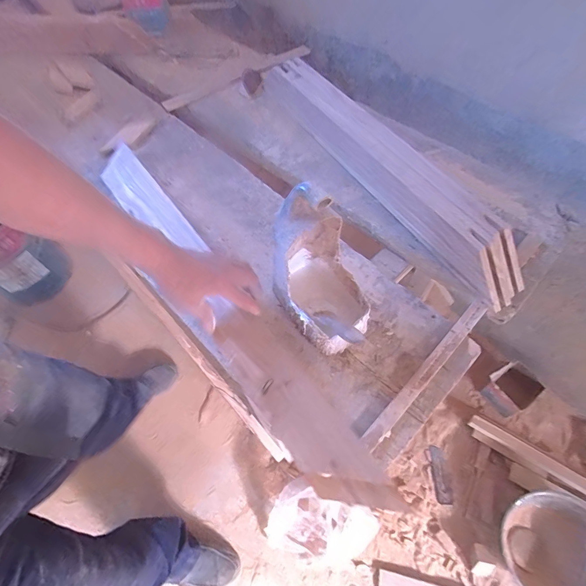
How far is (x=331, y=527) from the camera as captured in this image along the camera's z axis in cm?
92.8

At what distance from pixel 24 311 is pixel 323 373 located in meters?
1.344

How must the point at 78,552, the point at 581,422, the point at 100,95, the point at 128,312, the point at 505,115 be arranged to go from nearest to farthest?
the point at 78,552
the point at 505,115
the point at 100,95
the point at 581,422
the point at 128,312

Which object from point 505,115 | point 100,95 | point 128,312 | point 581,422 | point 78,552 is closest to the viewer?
point 78,552

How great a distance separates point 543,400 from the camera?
1147mm

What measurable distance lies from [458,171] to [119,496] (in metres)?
1.293

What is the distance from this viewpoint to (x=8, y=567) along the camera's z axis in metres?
0.407

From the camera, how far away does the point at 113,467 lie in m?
1.088

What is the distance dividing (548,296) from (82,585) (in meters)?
1.159

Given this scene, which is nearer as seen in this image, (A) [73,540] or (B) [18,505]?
(B) [18,505]

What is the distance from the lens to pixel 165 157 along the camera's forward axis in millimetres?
797

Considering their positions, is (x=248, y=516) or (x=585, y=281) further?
(x=248, y=516)

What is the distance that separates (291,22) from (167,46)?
1.456ft

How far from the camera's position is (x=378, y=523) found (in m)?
0.955

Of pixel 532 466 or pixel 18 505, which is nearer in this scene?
pixel 18 505

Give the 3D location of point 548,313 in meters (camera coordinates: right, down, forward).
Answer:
(0.714, 0.058, 0.970)

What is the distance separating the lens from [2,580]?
0.397 m

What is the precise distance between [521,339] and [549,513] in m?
0.477

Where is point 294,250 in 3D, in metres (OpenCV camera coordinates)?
(0.002, -0.066, 0.534)

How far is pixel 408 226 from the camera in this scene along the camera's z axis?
25.94 inches

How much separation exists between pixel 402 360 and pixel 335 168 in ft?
1.544

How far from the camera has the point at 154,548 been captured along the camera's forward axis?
2.517ft

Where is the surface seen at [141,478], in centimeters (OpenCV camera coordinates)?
(-46.7, 57.2, 107.1)
